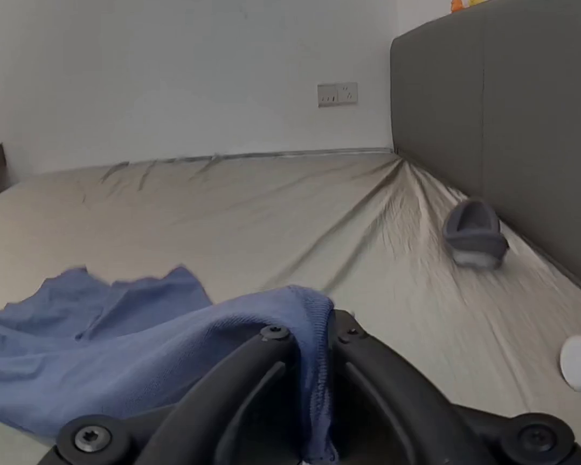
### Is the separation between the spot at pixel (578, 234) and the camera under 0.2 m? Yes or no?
No.

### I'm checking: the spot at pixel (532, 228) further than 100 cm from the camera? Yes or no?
No.

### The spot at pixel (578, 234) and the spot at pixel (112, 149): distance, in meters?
It comes to 1.724 m.

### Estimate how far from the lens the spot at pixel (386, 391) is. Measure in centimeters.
Somewhere near 6.6 cm.

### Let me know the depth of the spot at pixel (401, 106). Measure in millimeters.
Estimated at 1093 mm.

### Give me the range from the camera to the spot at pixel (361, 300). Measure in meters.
About 0.439 m from the camera.

